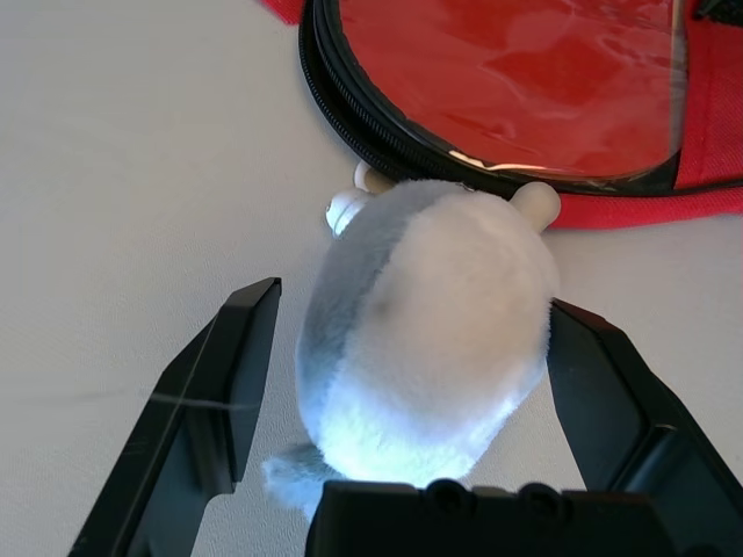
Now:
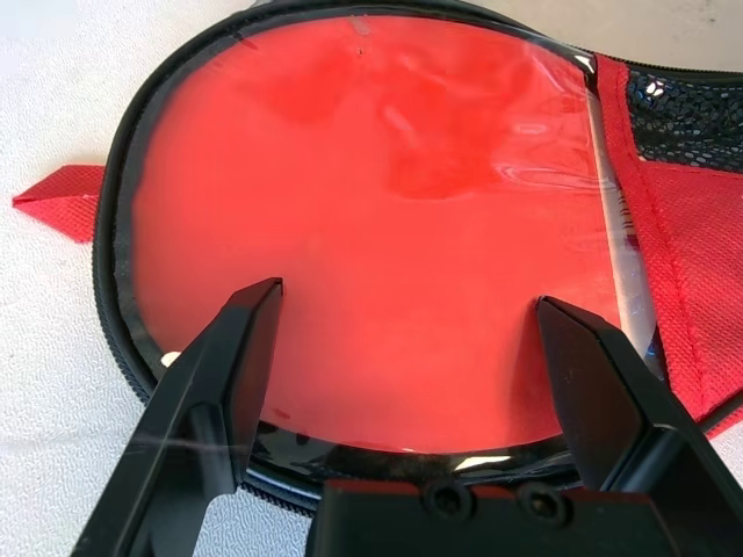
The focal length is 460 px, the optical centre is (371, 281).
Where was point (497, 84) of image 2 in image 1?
out of view
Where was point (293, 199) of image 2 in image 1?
out of view
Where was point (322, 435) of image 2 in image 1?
[439, 136]
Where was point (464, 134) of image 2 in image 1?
out of view
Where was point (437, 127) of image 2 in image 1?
out of view
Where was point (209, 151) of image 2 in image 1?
out of view
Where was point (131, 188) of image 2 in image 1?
out of view
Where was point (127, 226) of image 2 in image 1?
out of view
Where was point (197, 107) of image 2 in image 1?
out of view
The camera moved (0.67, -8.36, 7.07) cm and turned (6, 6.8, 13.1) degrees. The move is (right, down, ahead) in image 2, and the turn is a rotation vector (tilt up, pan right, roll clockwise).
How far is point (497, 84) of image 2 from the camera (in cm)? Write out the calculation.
Same point in image 1: out of view, so can't triangulate
Estimated depth ≈ 16.6 cm
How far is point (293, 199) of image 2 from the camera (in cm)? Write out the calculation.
Same point in image 1: out of view, so can't triangulate
Estimated depth ≈ 14.9 cm
